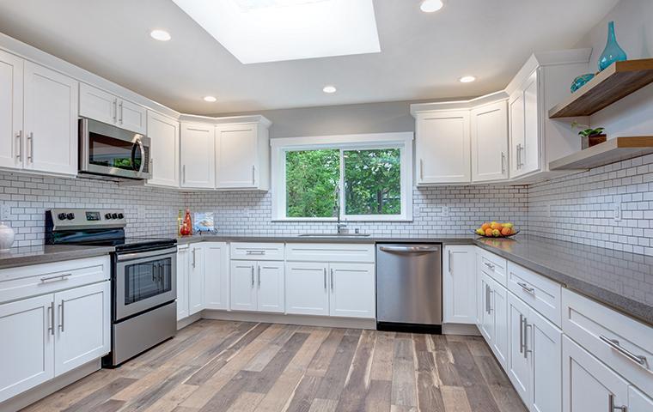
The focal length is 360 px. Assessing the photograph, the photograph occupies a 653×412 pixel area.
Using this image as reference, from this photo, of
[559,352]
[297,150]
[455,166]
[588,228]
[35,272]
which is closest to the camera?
[559,352]

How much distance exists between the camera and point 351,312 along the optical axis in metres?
3.54

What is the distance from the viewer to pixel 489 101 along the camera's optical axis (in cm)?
344

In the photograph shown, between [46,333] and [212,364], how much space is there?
3.52ft

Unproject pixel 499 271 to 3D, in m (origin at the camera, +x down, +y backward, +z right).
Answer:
(0.45, -2.47, 1.17)

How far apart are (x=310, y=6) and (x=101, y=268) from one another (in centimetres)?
235

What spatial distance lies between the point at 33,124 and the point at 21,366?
1494 mm

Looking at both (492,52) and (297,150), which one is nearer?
(492,52)

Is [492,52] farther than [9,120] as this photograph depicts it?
Yes

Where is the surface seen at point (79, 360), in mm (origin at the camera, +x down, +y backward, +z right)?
(1005, -2377, -1610)

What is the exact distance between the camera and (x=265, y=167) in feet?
14.0

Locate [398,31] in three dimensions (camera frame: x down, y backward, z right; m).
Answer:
(-1.20, -2.51, 0.49)

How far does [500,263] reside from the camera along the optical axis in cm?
244

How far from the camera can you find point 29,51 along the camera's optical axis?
2.35m

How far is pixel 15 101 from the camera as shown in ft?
7.49

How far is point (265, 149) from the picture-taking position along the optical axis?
4305mm

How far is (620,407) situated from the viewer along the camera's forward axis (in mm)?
1062

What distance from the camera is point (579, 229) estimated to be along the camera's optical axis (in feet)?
8.60

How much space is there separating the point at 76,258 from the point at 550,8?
3.38 metres

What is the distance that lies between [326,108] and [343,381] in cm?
293

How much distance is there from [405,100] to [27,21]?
10.7ft

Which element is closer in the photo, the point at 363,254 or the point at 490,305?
the point at 490,305

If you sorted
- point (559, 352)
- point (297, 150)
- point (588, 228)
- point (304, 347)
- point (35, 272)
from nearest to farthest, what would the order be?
point (559, 352) → point (35, 272) → point (588, 228) → point (304, 347) → point (297, 150)
